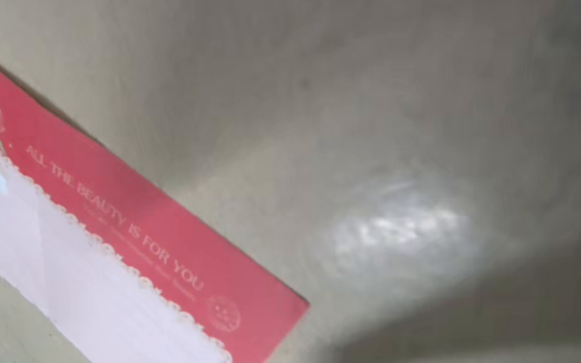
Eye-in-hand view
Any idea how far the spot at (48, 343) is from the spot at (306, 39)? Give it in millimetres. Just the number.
205
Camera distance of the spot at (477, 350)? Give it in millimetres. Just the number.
83
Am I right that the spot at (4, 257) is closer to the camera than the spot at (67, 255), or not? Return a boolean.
false
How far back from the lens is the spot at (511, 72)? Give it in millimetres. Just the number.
61
